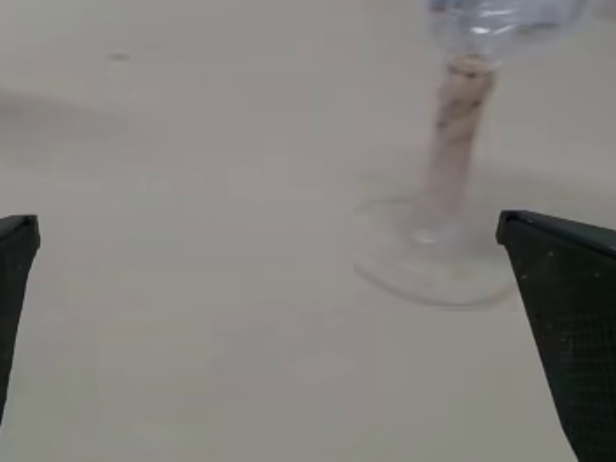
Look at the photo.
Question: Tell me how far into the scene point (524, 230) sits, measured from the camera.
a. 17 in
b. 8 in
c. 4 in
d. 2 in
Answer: c

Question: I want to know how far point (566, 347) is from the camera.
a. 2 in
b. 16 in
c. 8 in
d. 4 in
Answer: d

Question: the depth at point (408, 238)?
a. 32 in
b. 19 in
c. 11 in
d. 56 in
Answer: c

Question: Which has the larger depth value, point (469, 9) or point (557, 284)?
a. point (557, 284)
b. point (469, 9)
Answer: b

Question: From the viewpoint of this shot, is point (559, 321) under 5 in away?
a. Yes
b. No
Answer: a

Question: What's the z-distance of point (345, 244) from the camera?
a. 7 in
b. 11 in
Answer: b

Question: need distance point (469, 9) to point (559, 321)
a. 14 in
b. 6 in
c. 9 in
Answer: b

